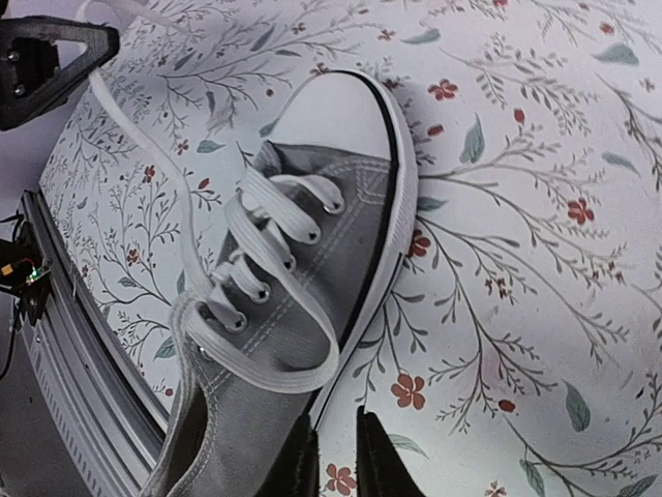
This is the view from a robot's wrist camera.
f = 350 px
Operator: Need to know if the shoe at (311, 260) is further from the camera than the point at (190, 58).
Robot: no
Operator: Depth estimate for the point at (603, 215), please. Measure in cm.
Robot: Roughly 13.8 centimeters from the viewpoint.
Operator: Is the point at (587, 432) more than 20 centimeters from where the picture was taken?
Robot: no
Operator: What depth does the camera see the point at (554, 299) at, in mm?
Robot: Depth: 141 millimeters.
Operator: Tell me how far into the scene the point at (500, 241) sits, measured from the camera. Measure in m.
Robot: It's about 0.158 meters away.
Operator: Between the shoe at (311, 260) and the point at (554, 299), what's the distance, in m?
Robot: Estimated: 0.114 meters.
